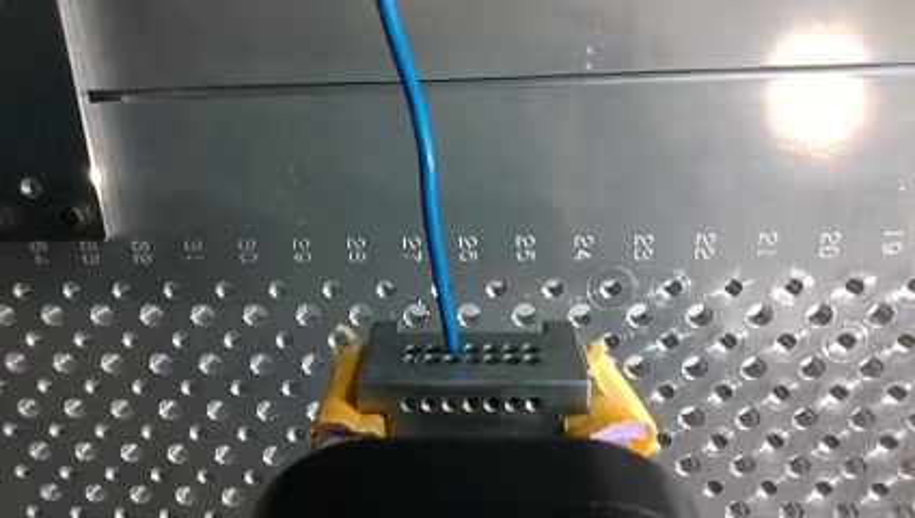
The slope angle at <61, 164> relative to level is 3 deg.
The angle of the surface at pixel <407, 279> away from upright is 90 deg.
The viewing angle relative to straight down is 17 deg.
